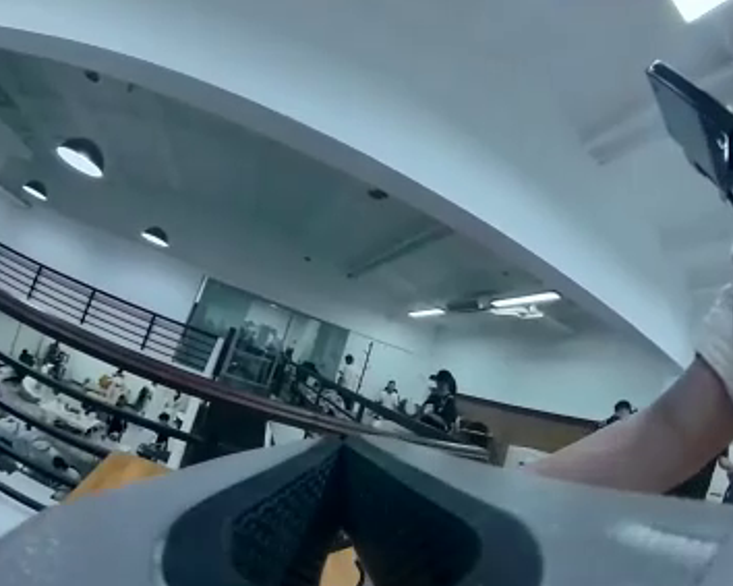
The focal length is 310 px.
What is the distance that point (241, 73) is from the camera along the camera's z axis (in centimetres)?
128.7

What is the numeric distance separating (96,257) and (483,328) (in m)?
7.218

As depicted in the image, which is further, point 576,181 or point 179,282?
point 179,282

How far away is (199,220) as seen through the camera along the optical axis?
494.7cm

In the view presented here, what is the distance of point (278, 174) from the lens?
3.800 metres

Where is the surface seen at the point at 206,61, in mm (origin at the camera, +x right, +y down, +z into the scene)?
(-783, -1156, 1219)

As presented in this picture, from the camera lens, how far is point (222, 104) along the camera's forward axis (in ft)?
4.335

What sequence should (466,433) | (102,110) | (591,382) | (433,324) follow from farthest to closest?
(433,324) → (466,433) → (591,382) → (102,110)

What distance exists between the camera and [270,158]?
138.51 inches

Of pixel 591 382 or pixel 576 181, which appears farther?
pixel 591 382

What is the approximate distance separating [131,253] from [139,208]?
852 millimetres

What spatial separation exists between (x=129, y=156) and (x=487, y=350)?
6737 millimetres

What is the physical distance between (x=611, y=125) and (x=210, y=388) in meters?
3.487

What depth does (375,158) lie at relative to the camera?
1.514 m

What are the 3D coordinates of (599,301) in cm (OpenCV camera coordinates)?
(187.0, 7.2, 221.0)

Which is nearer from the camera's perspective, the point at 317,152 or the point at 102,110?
the point at 317,152

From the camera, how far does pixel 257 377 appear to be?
562.3 centimetres

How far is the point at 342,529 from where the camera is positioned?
9.7 centimetres

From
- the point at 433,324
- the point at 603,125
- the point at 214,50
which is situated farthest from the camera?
the point at 433,324

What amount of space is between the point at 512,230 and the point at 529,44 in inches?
58.84

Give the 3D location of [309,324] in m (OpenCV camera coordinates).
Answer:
(-1.080, 0.595, 5.846)

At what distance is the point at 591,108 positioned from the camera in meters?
2.120

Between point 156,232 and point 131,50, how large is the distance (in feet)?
14.193
